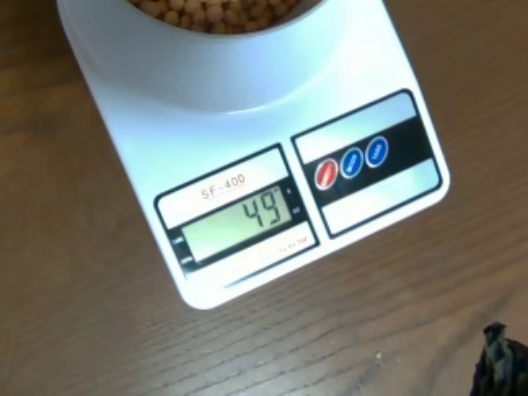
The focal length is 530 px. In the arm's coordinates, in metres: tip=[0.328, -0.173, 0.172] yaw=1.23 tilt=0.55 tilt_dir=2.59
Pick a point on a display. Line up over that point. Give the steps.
Display: pixel (256, 214)
Going straight down, the gripper lands at: (182, 279)
Gap right in the picture ≈ 0.035 m
Gap up in the picture ≈ 0.032 m
Picture right, in the arm's axes = (cos(yaw), sin(yaw)) = (cos(1.23), sin(1.23)) = (0.334, 0.942)
Picture up, in the arm's axes = (-sin(yaw), cos(yaw)) = (-0.942, 0.334)
Move = gap right × picture right + gap up × picture up = 0.035 × (0.334, 0.942) + 0.032 × (-0.942, 0.334) = (-0.018, 0.044) m
Target = tip + move = (0.328, -0.173) + (-0.018, 0.044) = (0.310, -0.129) m
Length of the move = √((-0.018)² + 0.044²) = 0.048 m
Already lined up (within 0.02 m)? 0.048 ≥ 0.02, so no
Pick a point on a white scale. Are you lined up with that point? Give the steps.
White scale: pixel (268, 181)
Going straight down, the gripper lands at: (182, 279)
Gap right in the picture ≈ 0.041 m
Gap up in the picture ≈ 0.047 m
Picture right, in the arm's axes = (cos(yaw), sin(yaw)) = (cos(1.23), sin(1.23)) = (0.334, 0.942)
Picture up, in the arm's axes = (-sin(yaw), cos(yaw)) = (-0.942, 0.334)
Move = gap right × picture right + gap up × picture up = 0.041 × (0.334, 0.942) + 0.047 × (-0.942, 0.334) = (-0.031, 0.054) m
Target = tip + move = (0.328, -0.173) + (-0.031, 0.054) = (0.297, -0.119) m
Length of the move = √((-0.031)² + 0.054²) = 0.062 m
Lined up (within 0.02 m)? 0.062 ≥ 0.02, so no
